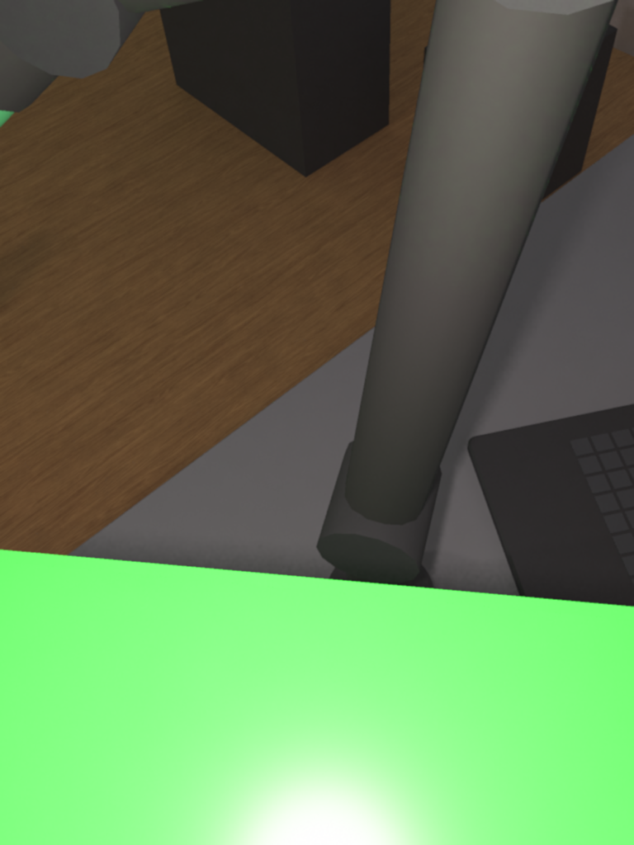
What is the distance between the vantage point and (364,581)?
0.560m

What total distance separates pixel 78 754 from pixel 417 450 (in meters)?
0.227

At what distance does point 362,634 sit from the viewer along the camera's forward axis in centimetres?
24.2

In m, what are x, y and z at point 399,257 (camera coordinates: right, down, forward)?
(0.031, -0.062, 0.311)

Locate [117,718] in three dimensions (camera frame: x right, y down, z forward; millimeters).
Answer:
(-56, 83, 233)

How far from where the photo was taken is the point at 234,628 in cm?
24.5

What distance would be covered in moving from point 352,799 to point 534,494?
0.516m

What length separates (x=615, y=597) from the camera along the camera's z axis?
64.7cm

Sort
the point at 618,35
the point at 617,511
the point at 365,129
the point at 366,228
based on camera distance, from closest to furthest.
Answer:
the point at 617,511
the point at 366,228
the point at 365,129
the point at 618,35

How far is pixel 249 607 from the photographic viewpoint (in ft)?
0.815

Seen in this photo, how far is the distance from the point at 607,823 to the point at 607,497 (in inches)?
20.25

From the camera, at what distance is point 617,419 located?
737mm

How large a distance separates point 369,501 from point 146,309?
1629 millimetres

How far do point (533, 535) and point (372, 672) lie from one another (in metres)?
0.474

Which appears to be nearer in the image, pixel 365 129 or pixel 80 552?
pixel 80 552

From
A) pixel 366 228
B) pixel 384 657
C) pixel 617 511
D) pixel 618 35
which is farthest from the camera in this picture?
pixel 618 35

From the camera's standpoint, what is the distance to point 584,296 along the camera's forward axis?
83.4cm

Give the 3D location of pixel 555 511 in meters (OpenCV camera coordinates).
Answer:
(0.199, 0.074, 0.691)

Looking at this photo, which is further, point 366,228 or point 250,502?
point 366,228

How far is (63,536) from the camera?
1673mm

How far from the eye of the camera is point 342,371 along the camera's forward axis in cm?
80.0

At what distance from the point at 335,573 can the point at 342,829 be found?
435mm
